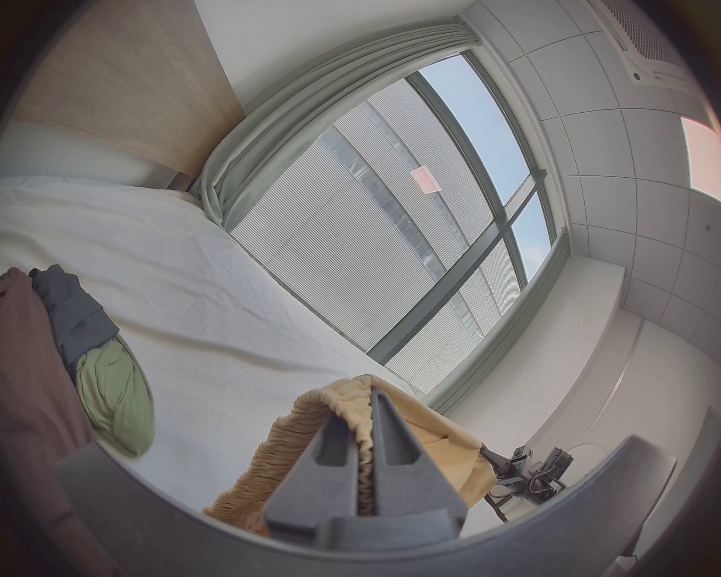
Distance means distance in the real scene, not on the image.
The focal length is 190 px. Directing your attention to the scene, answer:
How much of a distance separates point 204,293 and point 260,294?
284mm

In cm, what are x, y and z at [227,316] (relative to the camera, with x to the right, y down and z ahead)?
(-33.8, 7.3, 43.8)

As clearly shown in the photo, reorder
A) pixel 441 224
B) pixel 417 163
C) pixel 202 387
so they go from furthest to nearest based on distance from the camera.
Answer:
pixel 441 224 → pixel 417 163 → pixel 202 387

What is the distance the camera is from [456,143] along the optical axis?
3.856ft

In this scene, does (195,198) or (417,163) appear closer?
(195,198)

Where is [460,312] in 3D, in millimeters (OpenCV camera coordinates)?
(846, 201, 1519)

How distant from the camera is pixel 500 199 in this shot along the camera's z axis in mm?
1389

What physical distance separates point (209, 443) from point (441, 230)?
1580mm

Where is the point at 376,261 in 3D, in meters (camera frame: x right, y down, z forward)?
(0.111, -0.181, 1.289)

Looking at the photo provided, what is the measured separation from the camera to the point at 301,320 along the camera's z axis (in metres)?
0.861

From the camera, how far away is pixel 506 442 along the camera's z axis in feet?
3.748

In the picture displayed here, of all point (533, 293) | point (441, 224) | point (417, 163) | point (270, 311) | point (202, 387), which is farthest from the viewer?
point (533, 293)

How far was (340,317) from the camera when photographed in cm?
133.8

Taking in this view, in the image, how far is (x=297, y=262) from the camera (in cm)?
113.7

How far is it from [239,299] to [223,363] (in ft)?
0.903

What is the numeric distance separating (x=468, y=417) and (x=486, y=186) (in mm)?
2121

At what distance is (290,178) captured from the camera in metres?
0.969

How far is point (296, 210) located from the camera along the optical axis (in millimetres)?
1040

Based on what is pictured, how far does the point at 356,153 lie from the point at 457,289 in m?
1.174

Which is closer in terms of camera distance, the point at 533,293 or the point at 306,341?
the point at 306,341

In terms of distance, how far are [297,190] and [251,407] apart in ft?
3.474

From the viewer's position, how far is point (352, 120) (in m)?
0.944

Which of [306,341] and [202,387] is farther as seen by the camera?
[306,341]
